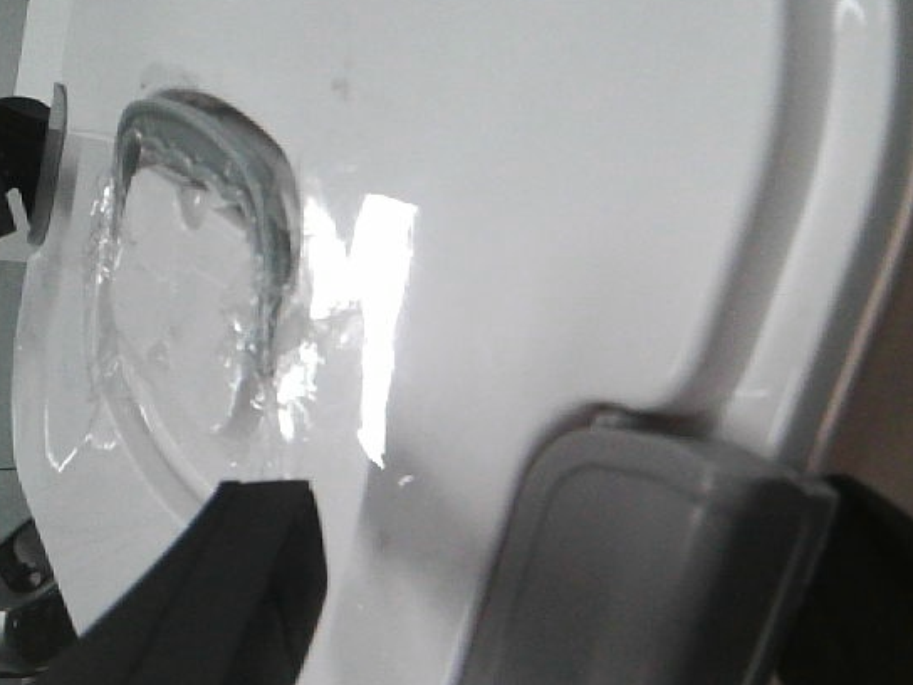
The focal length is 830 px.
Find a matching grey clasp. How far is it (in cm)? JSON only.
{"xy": [652, 590], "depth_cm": 8.8}
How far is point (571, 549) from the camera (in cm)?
9.7
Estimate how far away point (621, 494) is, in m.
0.09
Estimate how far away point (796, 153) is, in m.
0.09
